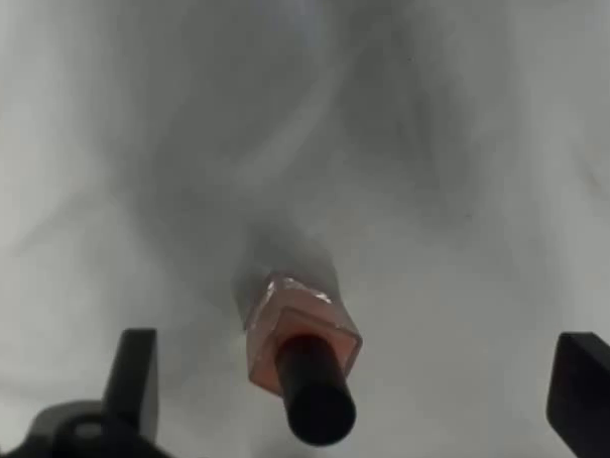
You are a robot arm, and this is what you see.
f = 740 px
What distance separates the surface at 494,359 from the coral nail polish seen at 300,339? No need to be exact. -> 92 mm
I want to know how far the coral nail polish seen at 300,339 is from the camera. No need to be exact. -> 212 mm
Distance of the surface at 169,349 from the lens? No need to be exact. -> 258 mm
